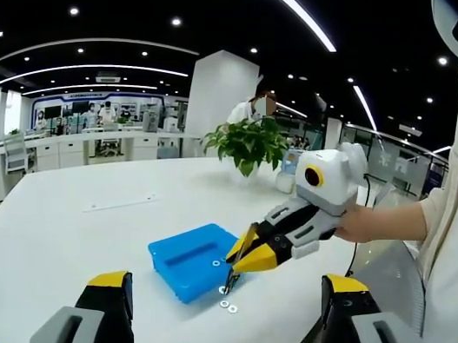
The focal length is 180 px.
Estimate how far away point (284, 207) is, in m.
0.231
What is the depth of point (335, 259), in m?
0.396
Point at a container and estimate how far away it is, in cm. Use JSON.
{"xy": [188, 261], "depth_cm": 34.0}
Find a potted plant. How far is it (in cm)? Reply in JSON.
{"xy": [248, 141], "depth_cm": 72.3}
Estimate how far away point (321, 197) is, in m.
0.189
